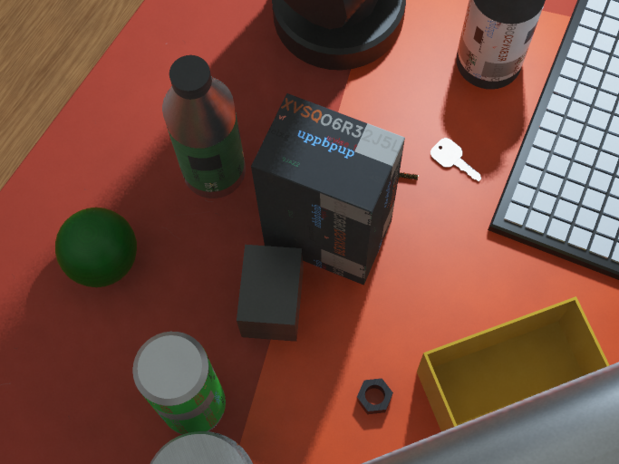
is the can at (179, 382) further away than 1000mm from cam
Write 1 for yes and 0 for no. 0
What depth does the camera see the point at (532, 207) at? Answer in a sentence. The camera sees the point at (532, 207) at a depth of 865mm.
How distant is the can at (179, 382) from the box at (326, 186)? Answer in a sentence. The straight-line distance between the box at (326, 186) and the can at (179, 382) is 171mm.
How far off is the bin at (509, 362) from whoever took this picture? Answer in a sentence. The depth of the bin at (509, 362) is 828mm.
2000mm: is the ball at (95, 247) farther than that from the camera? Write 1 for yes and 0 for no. 0
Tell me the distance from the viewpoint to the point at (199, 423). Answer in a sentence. The depth of the point at (199, 423) is 772mm.
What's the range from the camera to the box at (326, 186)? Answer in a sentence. Seen from the camera, the box at (326, 186) lies at a depth of 710mm.
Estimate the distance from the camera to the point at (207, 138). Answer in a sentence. Relative to the camera, the point at (207, 138) sits at a depth of 780mm.
